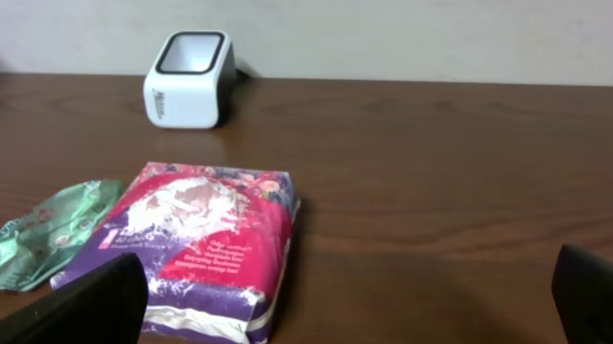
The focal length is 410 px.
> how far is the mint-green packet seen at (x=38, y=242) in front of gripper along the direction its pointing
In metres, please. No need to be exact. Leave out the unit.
0.16
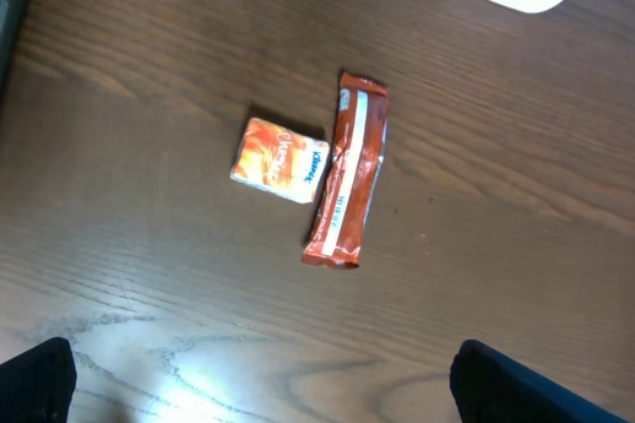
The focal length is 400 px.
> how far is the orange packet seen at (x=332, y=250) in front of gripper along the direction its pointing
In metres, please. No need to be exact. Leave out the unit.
0.23
